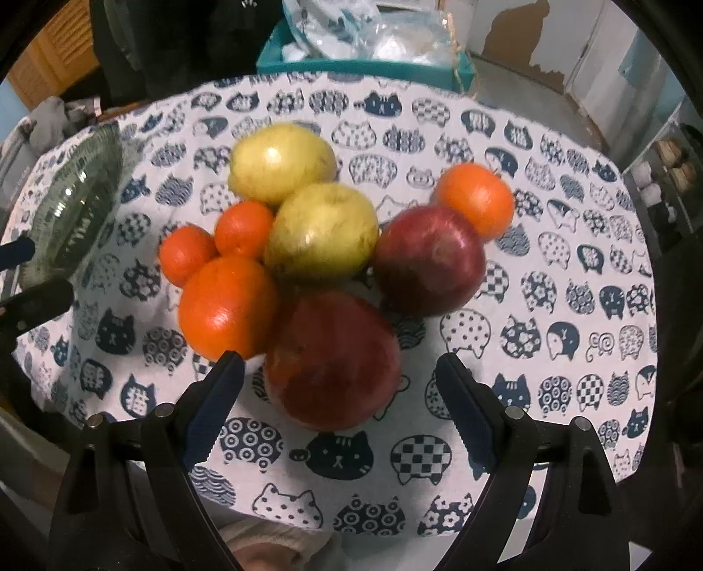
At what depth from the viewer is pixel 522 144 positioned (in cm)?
21.8

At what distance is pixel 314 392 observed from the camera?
10.9 cm

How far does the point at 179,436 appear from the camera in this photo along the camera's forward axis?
0.199ft

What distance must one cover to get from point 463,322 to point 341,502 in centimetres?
14.6

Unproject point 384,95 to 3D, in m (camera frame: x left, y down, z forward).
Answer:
(-0.046, -0.198, 0.231)

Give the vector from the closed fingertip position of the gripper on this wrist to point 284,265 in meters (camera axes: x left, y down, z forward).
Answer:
(0.031, -0.047, 0.016)

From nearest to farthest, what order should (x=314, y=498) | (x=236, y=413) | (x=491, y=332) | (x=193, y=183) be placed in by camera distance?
1. (x=314, y=498)
2. (x=236, y=413)
3. (x=491, y=332)
4. (x=193, y=183)

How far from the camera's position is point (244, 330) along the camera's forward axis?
132 mm

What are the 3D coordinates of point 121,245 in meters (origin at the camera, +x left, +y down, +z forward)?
(0.196, -0.035, 0.183)

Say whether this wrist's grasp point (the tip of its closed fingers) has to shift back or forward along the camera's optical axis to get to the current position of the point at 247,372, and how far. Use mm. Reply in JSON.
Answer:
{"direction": "forward", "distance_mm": 39}

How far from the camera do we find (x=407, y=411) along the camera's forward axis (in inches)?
6.10

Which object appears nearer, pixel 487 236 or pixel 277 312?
pixel 277 312

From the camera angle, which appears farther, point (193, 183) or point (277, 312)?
point (193, 183)

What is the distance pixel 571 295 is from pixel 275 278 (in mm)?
250

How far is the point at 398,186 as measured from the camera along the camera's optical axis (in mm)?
219

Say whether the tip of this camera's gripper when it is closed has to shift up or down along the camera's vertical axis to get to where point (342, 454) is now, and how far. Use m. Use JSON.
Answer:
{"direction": "down", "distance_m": 0.065}

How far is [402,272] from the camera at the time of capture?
0.473 feet

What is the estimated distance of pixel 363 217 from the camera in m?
0.153

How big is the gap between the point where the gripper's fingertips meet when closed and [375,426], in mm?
59

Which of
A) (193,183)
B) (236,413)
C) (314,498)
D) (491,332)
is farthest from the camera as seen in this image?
(193,183)

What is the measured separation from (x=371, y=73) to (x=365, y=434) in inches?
17.53

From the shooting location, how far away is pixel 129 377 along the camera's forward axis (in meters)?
0.156

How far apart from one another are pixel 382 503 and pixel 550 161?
356mm

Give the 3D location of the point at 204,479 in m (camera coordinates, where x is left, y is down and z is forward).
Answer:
(0.086, 0.124, 0.123)

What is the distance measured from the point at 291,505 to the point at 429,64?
0.549 metres

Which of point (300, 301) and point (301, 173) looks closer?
point (300, 301)

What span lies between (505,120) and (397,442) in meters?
0.323
